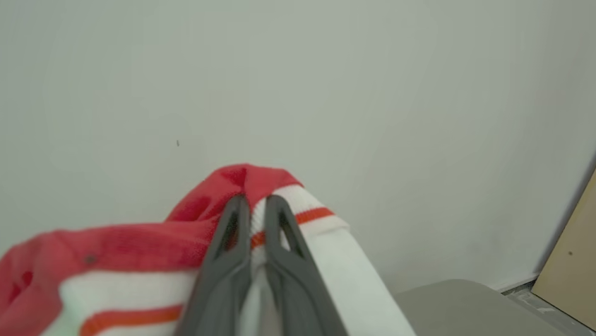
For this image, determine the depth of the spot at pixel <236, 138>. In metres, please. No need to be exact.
It's about 0.49 m away.

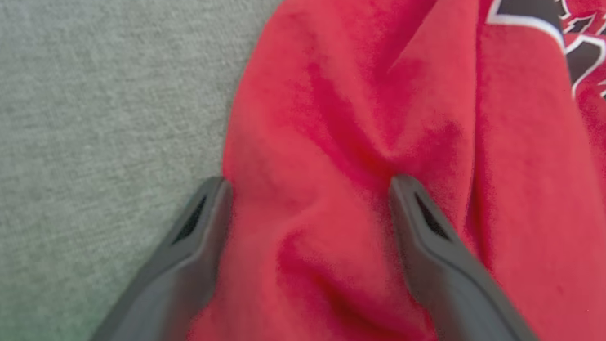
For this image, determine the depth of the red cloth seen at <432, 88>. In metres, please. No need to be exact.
It's about 0.10 m away.

